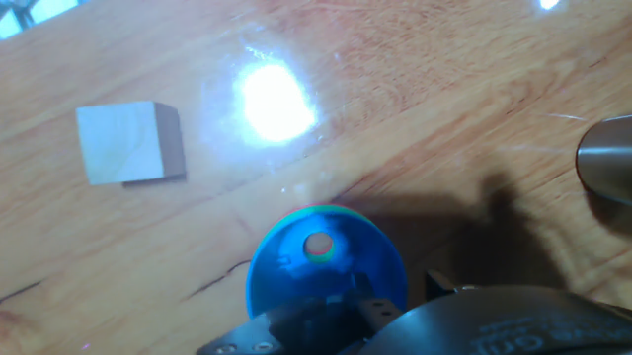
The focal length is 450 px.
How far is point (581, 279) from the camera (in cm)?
34.9
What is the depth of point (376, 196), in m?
0.337
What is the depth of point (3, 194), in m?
0.322
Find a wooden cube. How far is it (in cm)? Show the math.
Location: (130, 137)
Opposite edges: (81, 146), (181, 136)
Span in the image = √((181 - 81)² + (146 - 136)²) = 100 px
Physical span ≈ 6.3 cm
Depth = focal length × physical span / span in the image = 450 × 6.3 / 100 = 28.4 cm
